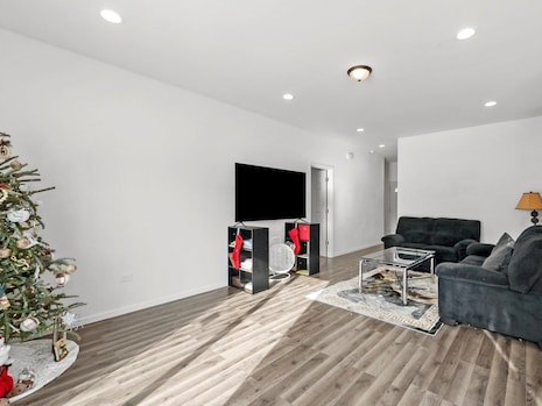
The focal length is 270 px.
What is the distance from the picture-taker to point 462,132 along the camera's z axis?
15.8 ft

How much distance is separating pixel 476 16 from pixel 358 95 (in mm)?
1697

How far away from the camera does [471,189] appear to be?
4.67 meters

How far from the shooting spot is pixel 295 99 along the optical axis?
3.84m

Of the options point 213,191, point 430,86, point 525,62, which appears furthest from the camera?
point 213,191

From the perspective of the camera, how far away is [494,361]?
1.87 meters

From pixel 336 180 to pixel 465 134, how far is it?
2729mm

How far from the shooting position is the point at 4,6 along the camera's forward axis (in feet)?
7.96

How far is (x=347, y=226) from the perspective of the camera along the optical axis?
20.9ft

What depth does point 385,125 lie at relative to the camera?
480 cm

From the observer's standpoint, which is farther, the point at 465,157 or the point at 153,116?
the point at 465,157

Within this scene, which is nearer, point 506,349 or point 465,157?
point 506,349

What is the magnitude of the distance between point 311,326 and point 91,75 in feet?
11.3

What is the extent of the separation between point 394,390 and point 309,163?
14.1 ft

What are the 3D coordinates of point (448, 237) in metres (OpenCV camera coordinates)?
(3.38, 0.66, 4.64)

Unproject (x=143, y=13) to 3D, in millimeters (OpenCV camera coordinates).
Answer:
(-940, -1464, 2297)

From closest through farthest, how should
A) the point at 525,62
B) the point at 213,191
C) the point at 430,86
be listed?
the point at 525,62 < the point at 430,86 < the point at 213,191

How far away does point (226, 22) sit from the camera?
90.5 inches

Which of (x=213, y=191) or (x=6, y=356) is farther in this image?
(x=213, y=191)

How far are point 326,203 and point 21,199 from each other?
487 centimetres

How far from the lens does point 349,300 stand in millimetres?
3265

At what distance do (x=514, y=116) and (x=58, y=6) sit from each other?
19.4ft

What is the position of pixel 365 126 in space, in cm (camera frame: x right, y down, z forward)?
(184, -146, 494)
